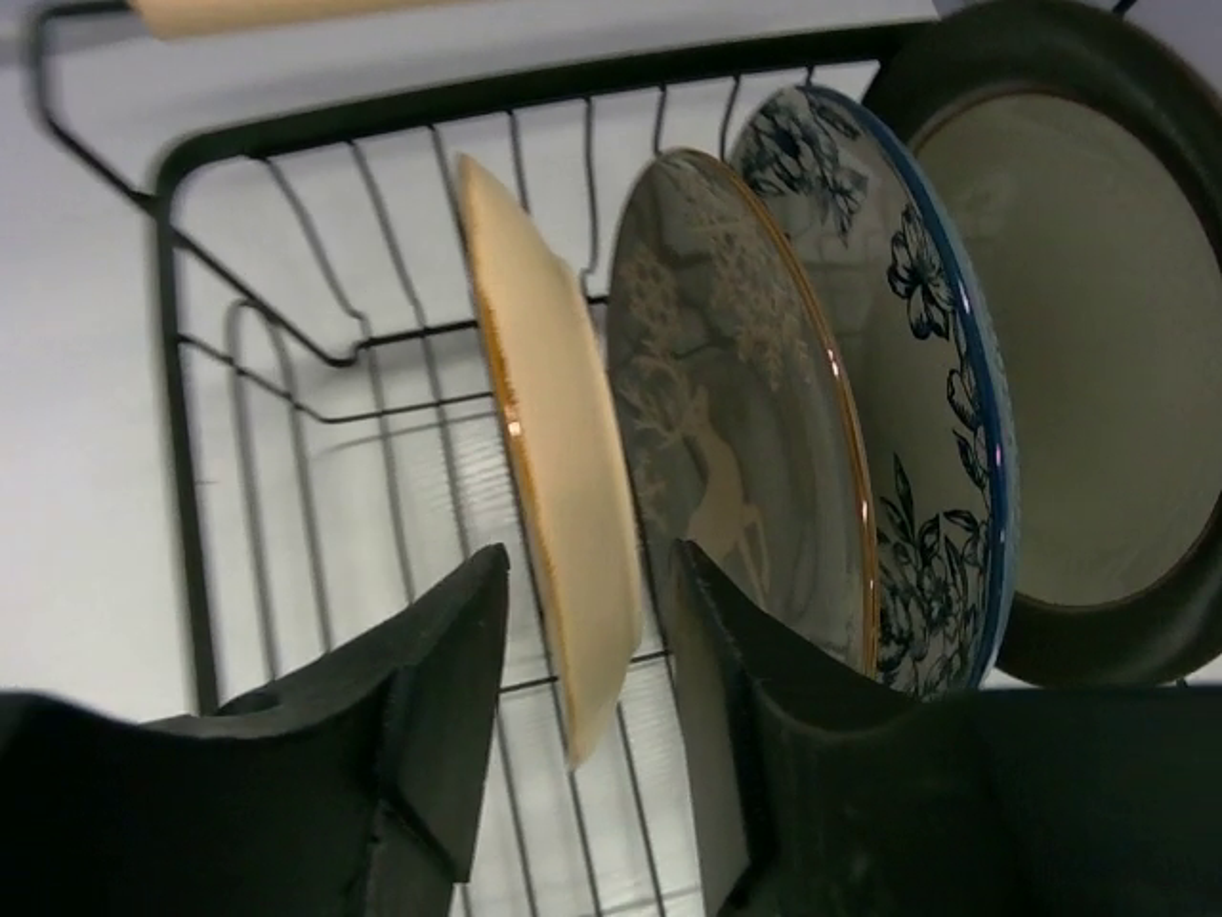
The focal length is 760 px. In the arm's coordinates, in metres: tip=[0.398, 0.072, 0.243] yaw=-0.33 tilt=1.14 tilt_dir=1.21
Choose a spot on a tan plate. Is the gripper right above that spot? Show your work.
Tan plate: pixel (554, 478)
Where the gripper would land: (586, 574)
Offset right in the image ~ -0.007 m
Offset up in the image ~ 0.020 m
Image right, in the arm's axes = (cos(yaw), sin(yaw)) = (cos(-0.33), sin(-0.33)) = (0.946, -0.324)
Image up, in the arm's axes = (-sin(yaw), cos(yaw)) = (0.324, 0.946)
Move = offset right * image right + offset up * image up = -0.007 * (0.946, -0.324) + 0.020 * (0.324, 0.946) = (0.000, 0.021) m
New position = tip + move = (0.398, 0.072) + (0.000, 0.021) = (0.398, 0.093) m
Distance to move = sqrt(0.000**2 + 0.021**2) = 0.021 m
Lined up (within 0.02 m)? 0.021 >= 0.02, so no
